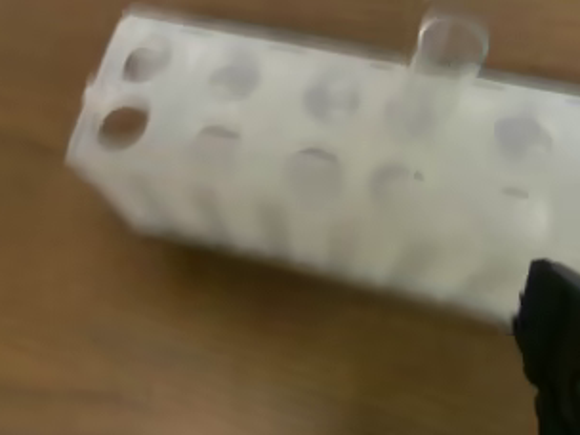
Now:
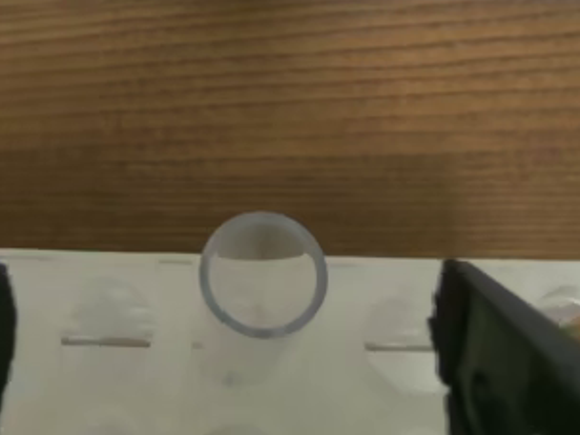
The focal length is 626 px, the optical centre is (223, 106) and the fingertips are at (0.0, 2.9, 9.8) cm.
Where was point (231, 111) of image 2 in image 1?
[406, 9]
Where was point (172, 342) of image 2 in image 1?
[372, 107]
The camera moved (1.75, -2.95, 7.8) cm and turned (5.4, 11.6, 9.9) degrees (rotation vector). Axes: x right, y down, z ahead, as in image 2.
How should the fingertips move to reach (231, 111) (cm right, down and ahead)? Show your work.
Match in image 1: (406, 9)
Lens distortion: small
Without the rotation = (406, 9) rotated by (-5.4, -11.6, -9.9) degrees = (260, 53)
Shift in y = 53 - 111 = -58 px
Pixels from centre = 53 - 106 = -53 px
Depth = (focal length · move down - pixels from centre · move ahead) / shift = (626 · (-2.95) - (-53) · 7.8) / (-58) = (-1846.7 - (-413.4)) / (-58) = -1433.3 / (-58) = 24.7 cm
Right of the camera = (x - centre x) · depth / focal length = (231 - 223) · 24.7 / 626 = 0.3 cm
Down from the camera = (y - centre y) · depth / focal length = (111 - 106) · 24.7 / 626 = 0.2 cm
From the fingertips = (right, down, depth) - fingertips = (0.3, 0.2, 24.7) - (0.0, 2.9, 9.8) = (0.3, -2.7, 14.9) cm
Between the fingers? no
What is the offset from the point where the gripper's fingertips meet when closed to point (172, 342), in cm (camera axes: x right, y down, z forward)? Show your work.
Match in image 1: (372, 107)
Lens distortion: small
Without the rotation = (372, 107) rotated by (-5.4, -11.6, -9.9) degrees = (246, 151)
Shift in y = 151 - 342 = -191 px
Pixels from centre = 151 - 106 = 45 px
Depth = (focal length · move down - pixels from centre · move ahead) / shift = (626 · (-2.95) - 45 · 7.8) / (-191) = (-1846.7 - 351) / (-191) = -2197.7 / (-191) = 11.5 cm
Right of the camera = (x - centre x) · depth / focal length = (172 - 223) · 11.5 / 626 = -0.9 cm
Down from the camera = (y - centre y) · depth / focal length = (342 - 106) · 11.5 / 626 = 4.3 cm
From the fingertips = (right, down, depth) - fingertips = (-0.9, 4.3, 11.5) - (0.0, 2.9, 9.8) = (-0.9, 1.4, 1.7) cm
Between the fingers? no
